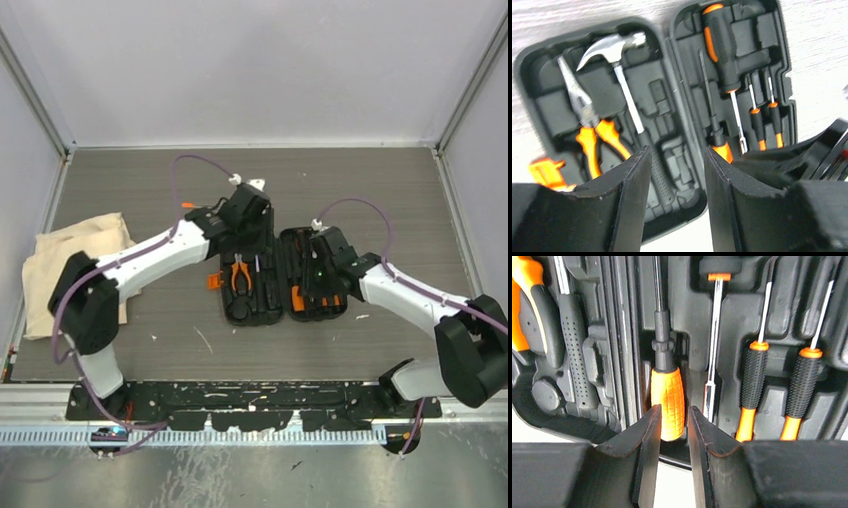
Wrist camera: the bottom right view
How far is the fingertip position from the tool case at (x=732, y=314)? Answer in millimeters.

75 millimeters

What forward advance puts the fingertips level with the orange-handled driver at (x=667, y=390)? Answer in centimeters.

1.0 centimeters

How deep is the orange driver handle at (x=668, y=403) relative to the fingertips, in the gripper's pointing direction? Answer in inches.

0.2 inches

